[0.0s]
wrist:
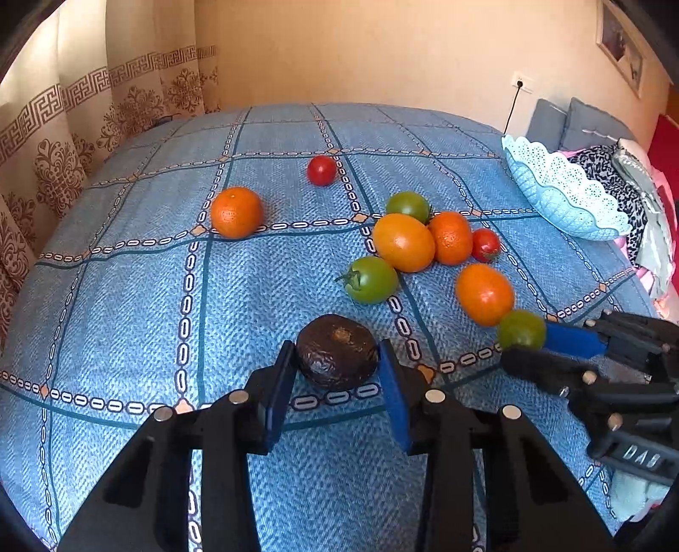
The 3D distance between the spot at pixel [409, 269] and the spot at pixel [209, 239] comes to 5.6 inches.
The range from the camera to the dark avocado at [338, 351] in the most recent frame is 4.3 inches.
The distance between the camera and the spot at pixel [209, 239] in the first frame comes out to 6.9 inches.
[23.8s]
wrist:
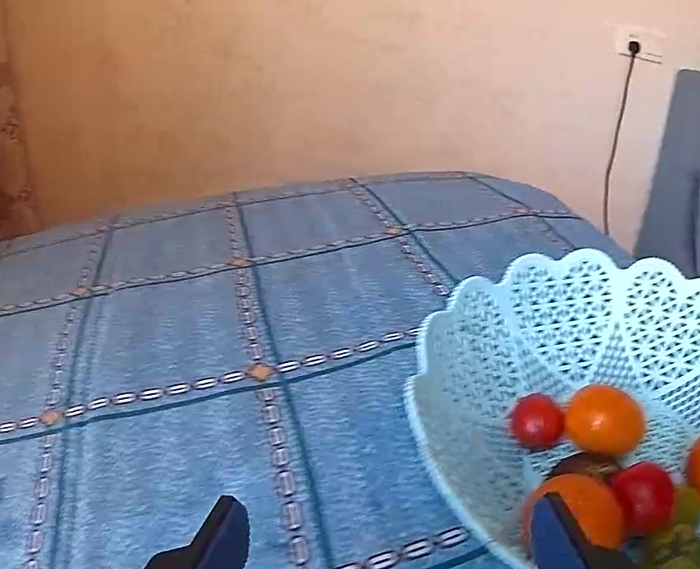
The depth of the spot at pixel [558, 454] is 8.6 inches.
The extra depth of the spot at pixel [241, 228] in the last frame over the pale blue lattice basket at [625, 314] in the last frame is 6.8 inches.
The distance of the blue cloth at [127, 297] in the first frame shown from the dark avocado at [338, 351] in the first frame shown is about 5.8 inches.
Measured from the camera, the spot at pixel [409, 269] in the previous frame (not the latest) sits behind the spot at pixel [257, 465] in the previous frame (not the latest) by 2.8 inches.
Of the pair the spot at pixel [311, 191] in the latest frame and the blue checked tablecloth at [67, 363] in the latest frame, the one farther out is the spot at pixel [311, 191] in the latest frame.
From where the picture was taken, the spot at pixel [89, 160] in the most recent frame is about 40.1 inches away.
